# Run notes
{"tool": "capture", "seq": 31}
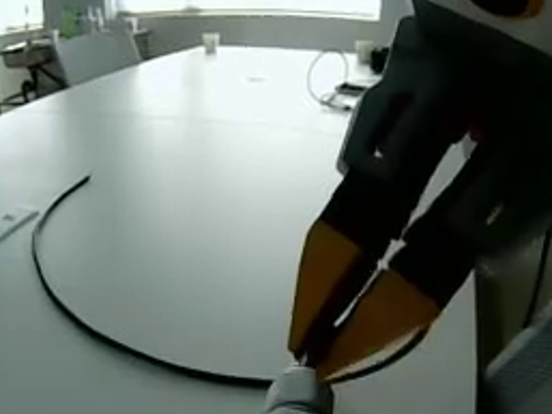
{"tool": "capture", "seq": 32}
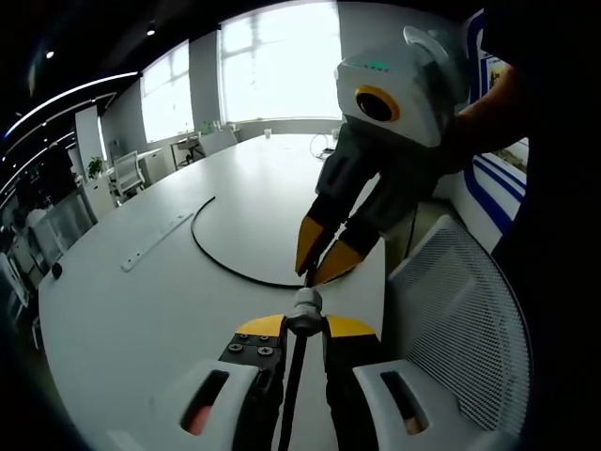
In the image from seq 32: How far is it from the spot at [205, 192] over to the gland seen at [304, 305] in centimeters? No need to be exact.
74 cm
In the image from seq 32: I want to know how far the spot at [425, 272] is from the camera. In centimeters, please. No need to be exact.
26 cm
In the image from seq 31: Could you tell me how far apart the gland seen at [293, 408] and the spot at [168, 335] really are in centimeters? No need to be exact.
29 cm
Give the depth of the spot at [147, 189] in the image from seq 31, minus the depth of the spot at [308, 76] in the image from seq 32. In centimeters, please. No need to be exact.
-129 cm
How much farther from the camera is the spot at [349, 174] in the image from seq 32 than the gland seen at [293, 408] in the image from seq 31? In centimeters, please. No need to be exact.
3 cm
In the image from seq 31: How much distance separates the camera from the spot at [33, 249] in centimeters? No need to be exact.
49 cm
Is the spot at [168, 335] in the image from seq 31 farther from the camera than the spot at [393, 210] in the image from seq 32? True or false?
True
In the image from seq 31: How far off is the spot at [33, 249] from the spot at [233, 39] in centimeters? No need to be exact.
231 cm
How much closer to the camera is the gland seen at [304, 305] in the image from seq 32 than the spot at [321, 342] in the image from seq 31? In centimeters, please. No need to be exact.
4 cm
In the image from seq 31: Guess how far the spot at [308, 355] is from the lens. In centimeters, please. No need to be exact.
16 cm
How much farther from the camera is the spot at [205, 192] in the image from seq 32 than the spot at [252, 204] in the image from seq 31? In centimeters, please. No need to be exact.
11 cm
